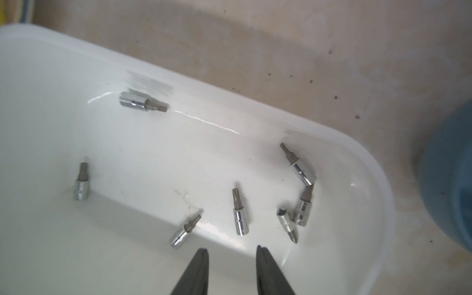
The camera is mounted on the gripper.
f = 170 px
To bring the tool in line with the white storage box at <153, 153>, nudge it left.
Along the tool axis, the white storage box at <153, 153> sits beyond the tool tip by 7 centimetres.
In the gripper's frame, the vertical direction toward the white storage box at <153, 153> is up.
